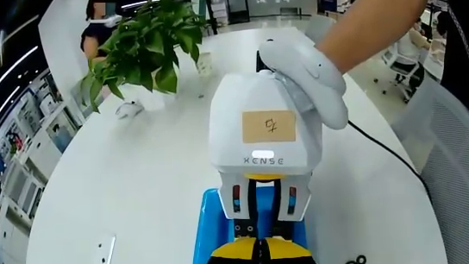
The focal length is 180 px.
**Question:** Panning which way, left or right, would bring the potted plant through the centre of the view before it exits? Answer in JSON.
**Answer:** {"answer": "left"}

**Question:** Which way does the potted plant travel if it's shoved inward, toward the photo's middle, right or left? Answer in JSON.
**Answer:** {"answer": "right"}

